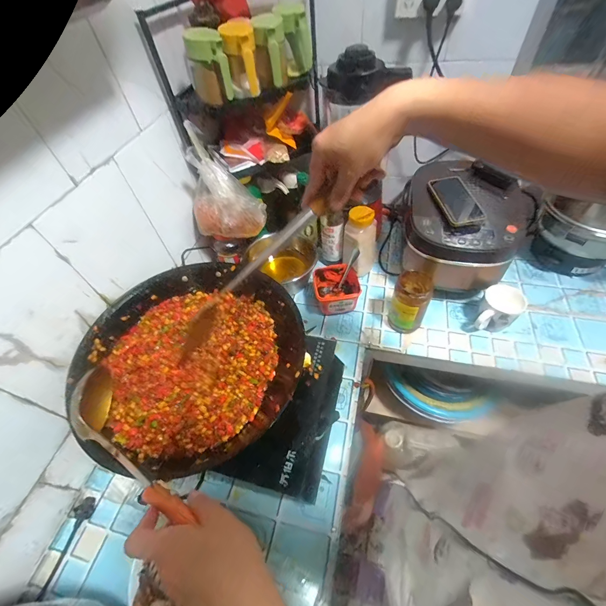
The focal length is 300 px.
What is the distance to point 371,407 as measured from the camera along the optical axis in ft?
3.513

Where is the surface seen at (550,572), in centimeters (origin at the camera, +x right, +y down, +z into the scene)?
(15.7, 17.1, 19.2)

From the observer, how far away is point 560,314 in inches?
29.67

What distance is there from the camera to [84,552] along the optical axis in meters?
0.544

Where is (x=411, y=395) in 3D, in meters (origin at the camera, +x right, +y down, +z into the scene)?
(0.339, 0.287, 0.939)

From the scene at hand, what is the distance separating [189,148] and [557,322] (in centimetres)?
99.1

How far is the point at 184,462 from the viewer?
17.92 inches

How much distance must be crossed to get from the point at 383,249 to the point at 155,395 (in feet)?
2.526

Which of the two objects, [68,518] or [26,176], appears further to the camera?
[68,518]

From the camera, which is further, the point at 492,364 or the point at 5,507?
the point at 492,364

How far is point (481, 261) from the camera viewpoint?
0.673 m

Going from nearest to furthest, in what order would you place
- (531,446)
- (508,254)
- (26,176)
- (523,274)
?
(531,446) < (26,176) < (508,254) < (523,274)

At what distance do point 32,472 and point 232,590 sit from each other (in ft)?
1.620

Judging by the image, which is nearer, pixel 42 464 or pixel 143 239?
pixel 42 464

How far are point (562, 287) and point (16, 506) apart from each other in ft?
4.095

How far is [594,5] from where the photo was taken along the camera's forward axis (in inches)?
24.41

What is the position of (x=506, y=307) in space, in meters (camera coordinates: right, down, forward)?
(0.460, 0.010, 0.683)

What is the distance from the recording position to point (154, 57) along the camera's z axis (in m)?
0.600

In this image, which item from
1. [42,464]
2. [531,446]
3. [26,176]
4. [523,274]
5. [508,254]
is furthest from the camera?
[523,274]

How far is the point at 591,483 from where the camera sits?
0.666 feet

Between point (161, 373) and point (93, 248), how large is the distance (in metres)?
0.262

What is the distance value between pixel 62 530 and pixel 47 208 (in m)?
0.578

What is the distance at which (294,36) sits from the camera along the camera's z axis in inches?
25.51
